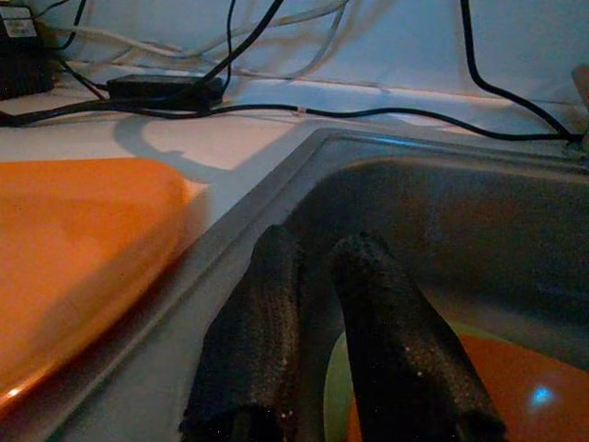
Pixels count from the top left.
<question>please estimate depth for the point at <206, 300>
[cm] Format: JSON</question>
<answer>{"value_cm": 15.9}</answer>
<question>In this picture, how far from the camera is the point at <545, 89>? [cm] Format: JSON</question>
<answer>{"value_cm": 36.6}</answer>
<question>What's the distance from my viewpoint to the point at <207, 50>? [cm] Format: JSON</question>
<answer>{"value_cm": 44.9}</answer>
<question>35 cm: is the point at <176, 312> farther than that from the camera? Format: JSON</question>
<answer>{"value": false}</answer>
